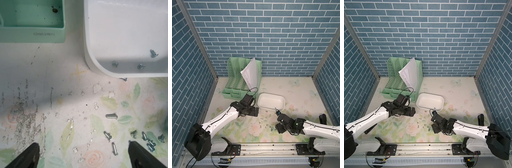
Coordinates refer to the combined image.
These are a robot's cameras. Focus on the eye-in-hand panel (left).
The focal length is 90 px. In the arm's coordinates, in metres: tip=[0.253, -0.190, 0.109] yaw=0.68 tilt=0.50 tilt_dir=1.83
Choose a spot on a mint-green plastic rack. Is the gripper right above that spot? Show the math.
Mint-green plastic rack: at (11, 34)
Spot straight below the gripper: (74, 115)
Error right in the image ~ -0.098 m
Error up in the image ~ 0.129 m
Image right, in the arm's axes = (cos(yaw), sin(yaw)) = (cos(0.68), sin(0.68)) = (0.778, 0.629)
Image up, in the arm's axes = (-sin(yaw), cos(yaw)) = (-0.629, 0.778)
Move = error right * image right + error up * image up = -0.098 * (0.778, 0.629) + 0.129 * (-0.629, 0.778) = (-0.157, 0.039) m
Target = tip + move = (0.253, -0.190) + (-0.157, 0.039) = (0.096, -0.151) m
Distance to move = sqrt((-0.157)**2 + 0.039**2) = 0.162 m
Lined up (within 0.02 m)? 0.162 >= 0.02, so no
